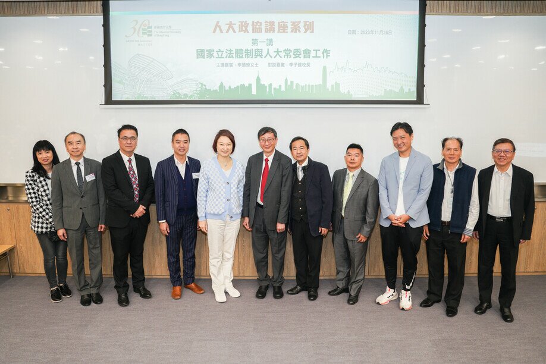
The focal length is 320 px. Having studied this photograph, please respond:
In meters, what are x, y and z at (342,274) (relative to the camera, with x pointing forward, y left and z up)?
(3.44, -0.75, -0.99)

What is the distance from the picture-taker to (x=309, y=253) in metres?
3.34

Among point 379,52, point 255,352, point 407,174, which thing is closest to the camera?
point 255,352

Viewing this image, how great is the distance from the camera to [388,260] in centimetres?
323

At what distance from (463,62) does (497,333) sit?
288cm

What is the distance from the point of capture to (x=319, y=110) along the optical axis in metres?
3.76

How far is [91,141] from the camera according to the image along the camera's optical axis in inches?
151

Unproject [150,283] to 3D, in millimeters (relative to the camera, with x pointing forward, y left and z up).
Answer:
(3734, 1427, -1178)

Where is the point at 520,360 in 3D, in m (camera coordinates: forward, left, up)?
(2.41, -1.85, -1.33)

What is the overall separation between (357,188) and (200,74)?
7.20 feet

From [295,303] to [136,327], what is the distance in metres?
1.49

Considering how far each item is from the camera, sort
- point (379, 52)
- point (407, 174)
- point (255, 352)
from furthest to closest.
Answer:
point (379, 52) > point (407, 174) > point (255, 352)

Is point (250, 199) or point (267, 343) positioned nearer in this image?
point (267, 343)

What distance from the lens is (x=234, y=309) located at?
314 centimetres

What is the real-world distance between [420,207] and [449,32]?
7.23 ft

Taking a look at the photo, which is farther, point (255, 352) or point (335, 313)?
point (335, 313)

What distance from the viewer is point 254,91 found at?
3.74 m

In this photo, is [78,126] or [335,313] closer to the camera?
[335,313]

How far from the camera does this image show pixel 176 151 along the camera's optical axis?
3242mm

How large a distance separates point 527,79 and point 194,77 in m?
3.91

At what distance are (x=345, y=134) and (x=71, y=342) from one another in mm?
3335

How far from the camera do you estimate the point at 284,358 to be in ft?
7.99

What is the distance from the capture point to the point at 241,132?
3797 millimetres
